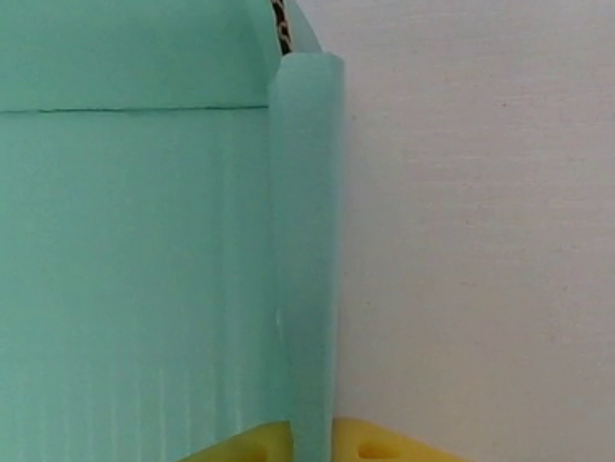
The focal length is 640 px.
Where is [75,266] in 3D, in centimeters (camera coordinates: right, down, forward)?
(-4.0, 0.6, 10.9)

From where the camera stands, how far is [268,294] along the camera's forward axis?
0.340 feet

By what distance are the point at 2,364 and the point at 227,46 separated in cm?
6.9

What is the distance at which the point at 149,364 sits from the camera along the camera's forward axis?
0.108m

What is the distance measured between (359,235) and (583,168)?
0.113ft

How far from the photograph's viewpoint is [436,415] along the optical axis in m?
0.099

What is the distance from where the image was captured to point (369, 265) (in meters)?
0.100

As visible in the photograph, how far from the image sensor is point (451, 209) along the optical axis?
97 millimetres

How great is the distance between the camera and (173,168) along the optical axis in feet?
0.346

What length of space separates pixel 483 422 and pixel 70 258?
73 mm

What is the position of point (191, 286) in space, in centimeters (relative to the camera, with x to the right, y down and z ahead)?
(-1.9, 0.9, 10.6)

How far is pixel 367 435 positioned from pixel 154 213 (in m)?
0.050

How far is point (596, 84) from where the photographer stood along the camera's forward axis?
92 millimetres

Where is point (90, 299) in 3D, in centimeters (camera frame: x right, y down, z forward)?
(-3.7, 1.2, 10.9)

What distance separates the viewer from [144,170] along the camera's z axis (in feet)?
0.349

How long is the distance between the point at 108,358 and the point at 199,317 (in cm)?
1.8

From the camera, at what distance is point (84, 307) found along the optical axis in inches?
4.32
